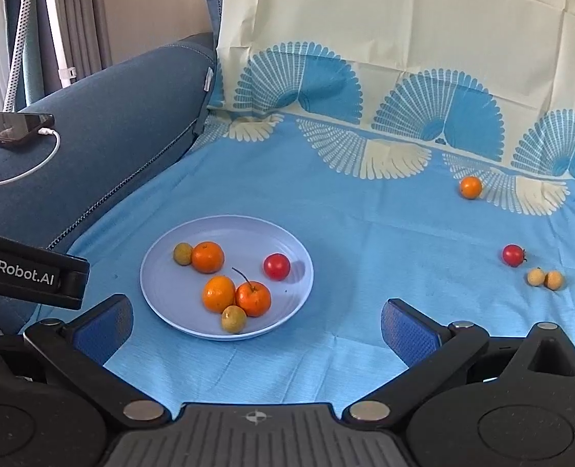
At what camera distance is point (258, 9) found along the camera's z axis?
2.187 ft

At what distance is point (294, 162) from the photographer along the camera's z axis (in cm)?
64.7

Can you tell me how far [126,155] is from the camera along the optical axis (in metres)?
0.536

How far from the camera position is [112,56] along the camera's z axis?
1029 mm

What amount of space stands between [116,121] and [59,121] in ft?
0.312

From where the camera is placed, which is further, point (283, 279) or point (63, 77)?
point (63, 77)

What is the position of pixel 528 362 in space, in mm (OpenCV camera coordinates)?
(53, 29, 69)

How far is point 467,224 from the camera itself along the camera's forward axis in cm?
54.4

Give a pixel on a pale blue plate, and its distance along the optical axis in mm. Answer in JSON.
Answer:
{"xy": [160, 276], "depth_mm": 432}

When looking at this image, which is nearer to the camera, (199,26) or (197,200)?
(197,200)

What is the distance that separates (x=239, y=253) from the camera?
475mm

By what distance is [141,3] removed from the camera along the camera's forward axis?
35.44 inches

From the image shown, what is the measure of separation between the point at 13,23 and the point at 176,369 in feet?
3.136

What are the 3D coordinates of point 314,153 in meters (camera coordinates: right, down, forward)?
(0.049, -0.139, 0.662)

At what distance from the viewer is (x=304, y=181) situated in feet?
2.010

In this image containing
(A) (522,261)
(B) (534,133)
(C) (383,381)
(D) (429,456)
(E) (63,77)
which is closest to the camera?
(D) (429,456)

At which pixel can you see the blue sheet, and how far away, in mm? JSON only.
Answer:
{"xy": [365, 235], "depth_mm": 523}

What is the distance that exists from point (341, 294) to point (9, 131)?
0.456 meters

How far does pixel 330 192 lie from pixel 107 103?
0.371m
